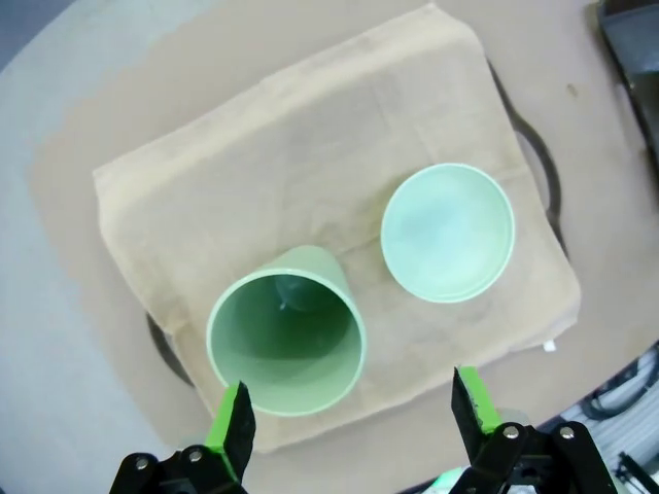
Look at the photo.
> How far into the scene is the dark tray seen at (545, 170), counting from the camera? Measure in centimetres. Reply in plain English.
That's 30.4 cm.
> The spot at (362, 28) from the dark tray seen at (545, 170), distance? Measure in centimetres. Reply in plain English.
~22.0 cm
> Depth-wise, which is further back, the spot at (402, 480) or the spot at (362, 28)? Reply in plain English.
The spot at (402, 480) is further.
